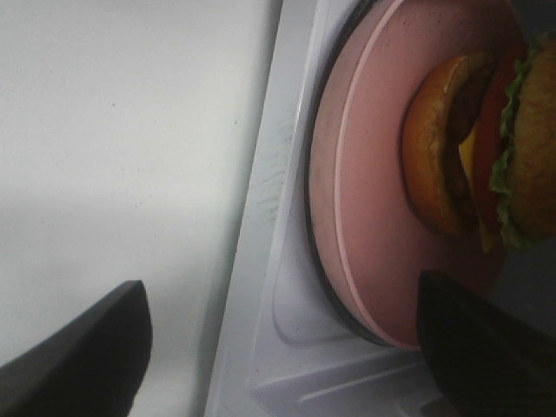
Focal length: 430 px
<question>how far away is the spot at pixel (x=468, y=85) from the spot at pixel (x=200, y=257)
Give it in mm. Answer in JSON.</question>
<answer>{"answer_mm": 169}</answer>
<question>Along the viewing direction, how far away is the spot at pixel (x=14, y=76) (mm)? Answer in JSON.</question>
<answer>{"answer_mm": 171}</answer>
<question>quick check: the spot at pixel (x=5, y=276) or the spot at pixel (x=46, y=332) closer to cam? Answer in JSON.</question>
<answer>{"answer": "spot at pixel (x=46, y=332)"}</answer>
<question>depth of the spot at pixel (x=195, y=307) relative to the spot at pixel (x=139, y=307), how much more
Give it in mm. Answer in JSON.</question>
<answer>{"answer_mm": 129}</answer>
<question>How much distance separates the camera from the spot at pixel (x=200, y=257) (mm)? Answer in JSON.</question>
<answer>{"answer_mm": 238}</answer>
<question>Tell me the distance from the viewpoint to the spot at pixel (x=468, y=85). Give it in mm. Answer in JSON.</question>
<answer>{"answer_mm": 227}</answer>
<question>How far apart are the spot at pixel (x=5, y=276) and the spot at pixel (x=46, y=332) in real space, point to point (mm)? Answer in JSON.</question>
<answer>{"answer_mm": 122}</answer>
